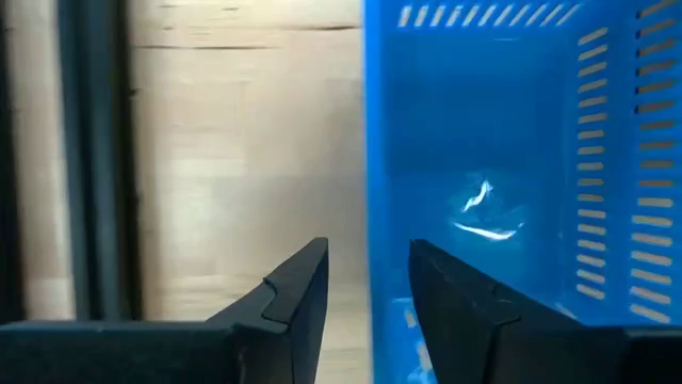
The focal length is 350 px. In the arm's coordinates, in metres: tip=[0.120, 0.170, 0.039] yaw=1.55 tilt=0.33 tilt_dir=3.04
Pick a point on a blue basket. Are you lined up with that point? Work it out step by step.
Blue basket: at (524, 160)
Where the gripper would land: (361, 232)
Offset right in the picture ~ 0.078 m
Offset up in the picture ~ 0.035 m
Picture right, in the arm's axes = (cos(yaw), sin(yaw)) = (cos(1.55), sin(1.55)) = (0.021, 1.000)
Picture up, in the arm's axes = (-sin(yaw), cos(yaw)) = (-1.000, 0.021)
Move = offset right * picture right + offset up * picture up = 0.078 * (0.021, 1.000) + 0.035 * (-1.000, 0.021) = (-0.033, 0.079) m
New position = tip + move = (0.120, 0.170) + (-0.033, 0.079) = (0.087, 0.249) m
Distance to move = sqrt((-0.033)**2 + 0.079**2) = 0.086 m
Lined up (within 0.02 m)? 0.086 >= 0.02, so no
